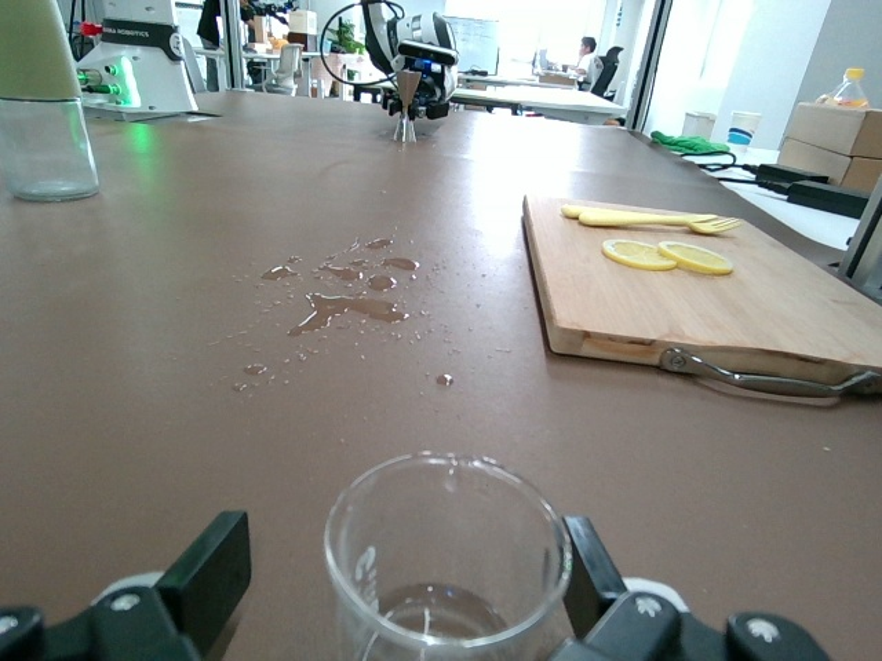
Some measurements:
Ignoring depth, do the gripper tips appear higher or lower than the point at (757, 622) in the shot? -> In the shot, the gripper tips appear higher than the point at (757, 622).
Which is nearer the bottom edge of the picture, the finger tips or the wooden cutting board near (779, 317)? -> The finger tips are closer to the bottom edge than the wooden cutting board near (779, 317).
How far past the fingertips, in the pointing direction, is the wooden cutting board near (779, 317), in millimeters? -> The wooden cutting board near (779, 317) is 173 millimeters ahead.
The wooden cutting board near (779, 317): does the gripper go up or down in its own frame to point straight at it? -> For pointing at the wooden cutting board near (779, 317), the required vertical shift in the end effector's frame is up.
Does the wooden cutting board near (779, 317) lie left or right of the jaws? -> Should be right.
